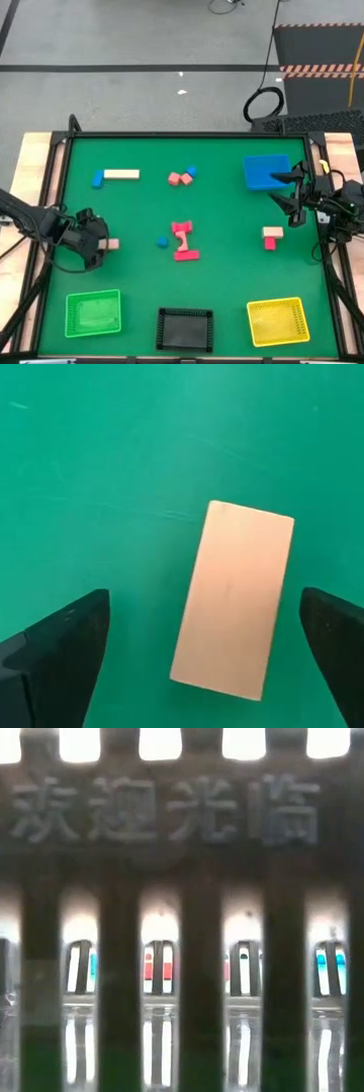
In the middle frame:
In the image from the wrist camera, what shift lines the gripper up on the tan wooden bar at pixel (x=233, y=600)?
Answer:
Just 0.8 cm to the right and 0.6 cm up.
